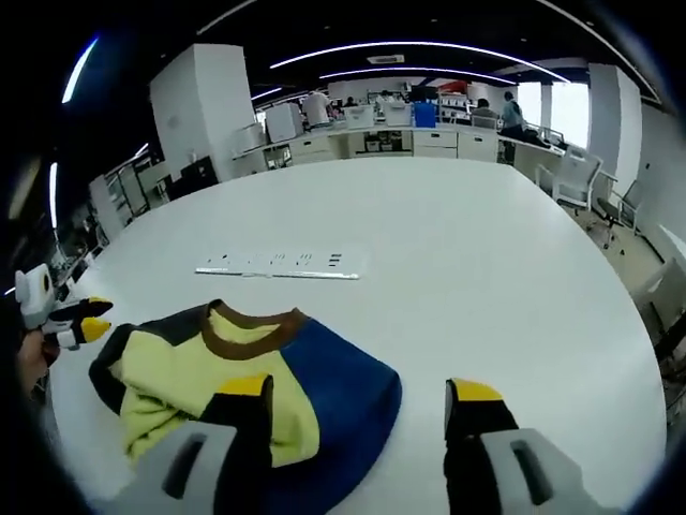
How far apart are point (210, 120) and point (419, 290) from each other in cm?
278.6

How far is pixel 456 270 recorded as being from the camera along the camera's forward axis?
0.25m

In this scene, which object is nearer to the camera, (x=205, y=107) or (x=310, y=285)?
(x=310, y=285)

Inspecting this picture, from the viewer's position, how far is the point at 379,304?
226mm

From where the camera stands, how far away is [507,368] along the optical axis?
14.9 cm

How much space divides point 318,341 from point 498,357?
0.16 m

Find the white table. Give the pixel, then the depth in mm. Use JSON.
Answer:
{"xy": [450, 268], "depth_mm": 250}

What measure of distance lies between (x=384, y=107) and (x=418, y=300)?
2.09 m

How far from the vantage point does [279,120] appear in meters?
1.72

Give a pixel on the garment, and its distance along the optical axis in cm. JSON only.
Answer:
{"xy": [294, 406], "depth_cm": 13.0}

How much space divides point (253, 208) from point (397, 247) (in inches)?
14.77

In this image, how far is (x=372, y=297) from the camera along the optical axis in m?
0.23

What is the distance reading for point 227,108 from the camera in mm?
1842

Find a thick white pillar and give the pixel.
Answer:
(198, 103)

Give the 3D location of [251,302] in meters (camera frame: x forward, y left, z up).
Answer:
(0.250, 0.124, -0.033)

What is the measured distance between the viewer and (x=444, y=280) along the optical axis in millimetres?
238

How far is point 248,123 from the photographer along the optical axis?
2.24 meters

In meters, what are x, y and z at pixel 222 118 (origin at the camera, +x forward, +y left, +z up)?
(1.822, 1.537, 1.806)

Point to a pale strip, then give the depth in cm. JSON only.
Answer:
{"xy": [281, 263], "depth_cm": 29.9}

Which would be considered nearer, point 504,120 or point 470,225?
point 470,225

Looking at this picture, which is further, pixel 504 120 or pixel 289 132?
pixel 504 120
